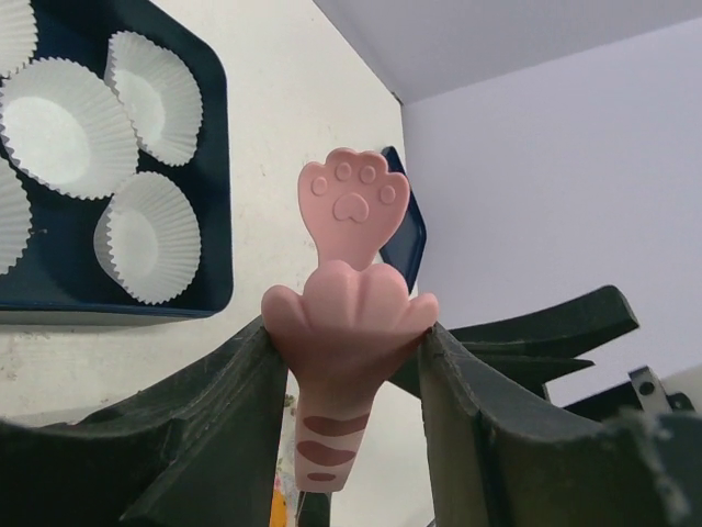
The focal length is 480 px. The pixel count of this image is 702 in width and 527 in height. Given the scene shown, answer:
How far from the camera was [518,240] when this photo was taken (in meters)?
0.784

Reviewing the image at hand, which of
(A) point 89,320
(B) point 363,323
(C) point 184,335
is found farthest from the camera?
(C) point 184,335

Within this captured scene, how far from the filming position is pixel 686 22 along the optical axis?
2.356 feet

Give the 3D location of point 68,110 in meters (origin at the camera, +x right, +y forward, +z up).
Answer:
(-0.166, 0.284, 0.090)

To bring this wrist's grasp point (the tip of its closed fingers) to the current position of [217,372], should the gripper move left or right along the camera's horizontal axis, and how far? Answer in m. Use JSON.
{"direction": "left", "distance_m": 0.026}

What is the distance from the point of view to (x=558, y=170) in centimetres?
77.3

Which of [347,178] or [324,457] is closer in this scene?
[347,178]

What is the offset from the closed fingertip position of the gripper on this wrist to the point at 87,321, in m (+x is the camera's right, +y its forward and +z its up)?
(-0.141, 0.107, -0.012)

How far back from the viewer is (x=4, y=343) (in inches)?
9.43

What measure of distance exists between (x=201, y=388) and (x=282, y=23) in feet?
1.762

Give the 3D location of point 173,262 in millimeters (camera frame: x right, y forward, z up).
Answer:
(-119, 323, 0)

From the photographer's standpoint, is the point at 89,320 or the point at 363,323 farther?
the point at 89,320

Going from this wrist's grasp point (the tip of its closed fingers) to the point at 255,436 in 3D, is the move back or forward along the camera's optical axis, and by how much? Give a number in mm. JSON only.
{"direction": "back", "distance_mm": 45}

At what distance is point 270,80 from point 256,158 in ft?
0.332

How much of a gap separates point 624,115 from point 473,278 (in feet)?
1.154

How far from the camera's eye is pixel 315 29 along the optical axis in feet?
1.988

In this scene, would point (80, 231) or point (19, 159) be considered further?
point (80, 231)

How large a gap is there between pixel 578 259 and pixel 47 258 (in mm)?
707

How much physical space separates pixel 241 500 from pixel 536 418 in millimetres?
61

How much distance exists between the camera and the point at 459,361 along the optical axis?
102 mm

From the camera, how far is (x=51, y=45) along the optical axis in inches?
11.18

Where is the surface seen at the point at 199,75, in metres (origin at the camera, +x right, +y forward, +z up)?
(-0.108, 0.343, 0.134)

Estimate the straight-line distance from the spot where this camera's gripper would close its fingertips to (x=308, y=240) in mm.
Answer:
372

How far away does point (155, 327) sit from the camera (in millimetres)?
321

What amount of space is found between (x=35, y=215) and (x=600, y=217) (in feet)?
2.413

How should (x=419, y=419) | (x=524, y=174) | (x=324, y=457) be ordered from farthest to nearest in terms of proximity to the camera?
(x=524, y=174)
(x=419, y=419)
(x=324, y=457)

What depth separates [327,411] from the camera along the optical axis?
0.491 feet
